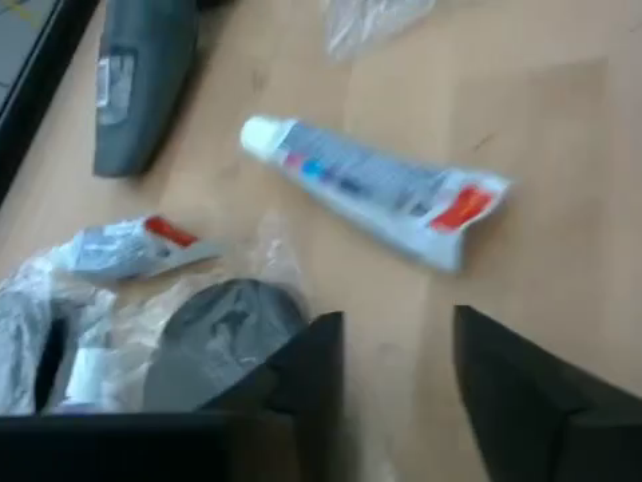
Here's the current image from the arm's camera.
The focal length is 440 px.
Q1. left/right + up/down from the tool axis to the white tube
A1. The alignment correction needed for the white tube in the end effector's frame is 0.8 cm to the right and 2.2 cm up.

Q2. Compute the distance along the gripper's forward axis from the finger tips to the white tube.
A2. Depth-wise, along the approach, the white tube lies in front of the fingers by 3.5 cm.

